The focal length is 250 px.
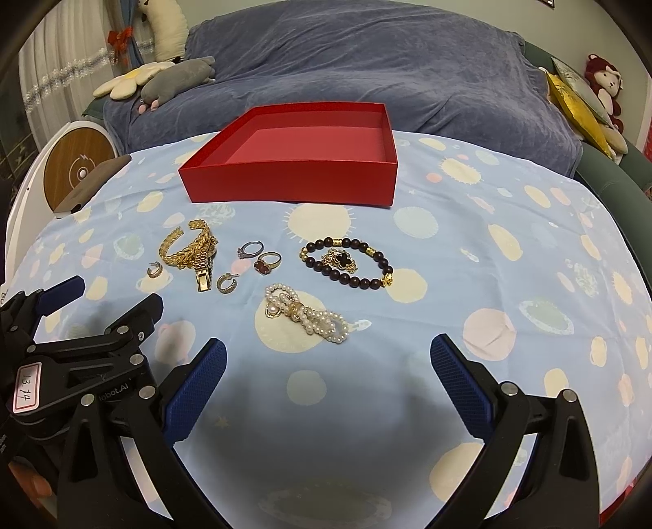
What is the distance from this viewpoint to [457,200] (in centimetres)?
25.6

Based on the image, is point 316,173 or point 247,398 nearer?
point 247,398

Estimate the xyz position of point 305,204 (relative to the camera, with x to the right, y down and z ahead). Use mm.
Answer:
(-22, -63, 258)

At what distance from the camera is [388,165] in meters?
0.209

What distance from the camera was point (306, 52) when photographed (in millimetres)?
865

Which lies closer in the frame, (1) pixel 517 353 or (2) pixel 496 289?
(1) pixel 517 353

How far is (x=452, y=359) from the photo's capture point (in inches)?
3.47

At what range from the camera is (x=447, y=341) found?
10.0cm

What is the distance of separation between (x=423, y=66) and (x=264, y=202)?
112.6cm

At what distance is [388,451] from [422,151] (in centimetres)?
38.0

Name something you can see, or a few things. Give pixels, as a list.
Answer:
- pearl bracelet (306, 311)
- dark bead bracelet (346, 262)

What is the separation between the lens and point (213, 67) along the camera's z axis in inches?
38.89

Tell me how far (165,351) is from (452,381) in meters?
0.189

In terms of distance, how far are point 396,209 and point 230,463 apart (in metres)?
0.262

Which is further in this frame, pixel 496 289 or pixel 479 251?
pixel 479 251

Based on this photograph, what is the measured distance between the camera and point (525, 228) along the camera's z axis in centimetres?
22.8

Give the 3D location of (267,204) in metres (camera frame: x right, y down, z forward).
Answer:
(-0.063, -0.065, 0.260)

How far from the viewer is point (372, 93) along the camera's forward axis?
2.229 feet
